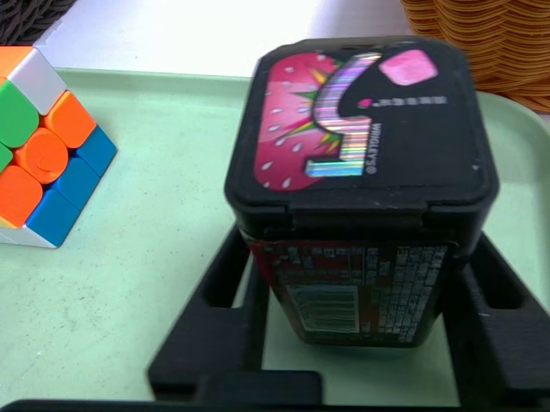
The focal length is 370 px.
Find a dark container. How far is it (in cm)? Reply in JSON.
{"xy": [362, 183], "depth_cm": 6.4}
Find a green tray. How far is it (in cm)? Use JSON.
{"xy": [62, 313], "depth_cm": 14.3}
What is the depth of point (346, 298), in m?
0.09
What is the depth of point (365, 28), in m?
0.24
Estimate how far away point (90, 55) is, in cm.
25.6
